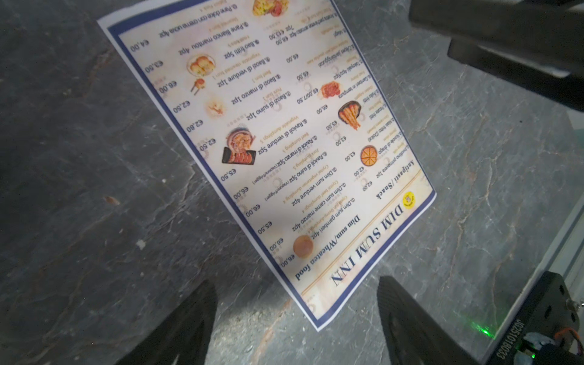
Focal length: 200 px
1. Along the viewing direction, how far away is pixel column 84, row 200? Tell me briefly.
About 9.9 cm.
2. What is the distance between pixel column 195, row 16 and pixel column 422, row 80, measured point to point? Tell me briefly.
~18.5 cm
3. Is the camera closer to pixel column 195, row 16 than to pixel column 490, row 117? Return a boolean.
True
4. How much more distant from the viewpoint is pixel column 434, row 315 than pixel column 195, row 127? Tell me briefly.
5.3 cm, approximately.
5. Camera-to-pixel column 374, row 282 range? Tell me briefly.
15.3 cm or so.
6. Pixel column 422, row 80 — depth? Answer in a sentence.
It's roughly 18.4 cm from the lens.
